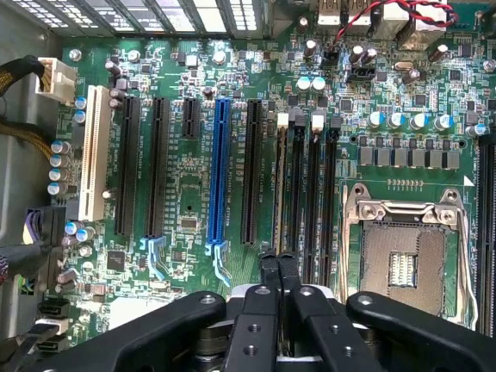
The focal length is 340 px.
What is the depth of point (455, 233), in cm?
20.5
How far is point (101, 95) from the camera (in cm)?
21.3
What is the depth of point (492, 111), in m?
0.208
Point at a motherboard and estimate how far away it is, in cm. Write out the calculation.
Pixel: (209, 154)
Endpoints: (50, 191), (478, 172)
Apparent span = √((478 − 50)² + (191 − 172)²) = 428 px
Real span ≈ 27.0 cm
Depth = focal length × real span ÷ apparent span = 340 × 27.0 ÷ 428 = 21.4 cm
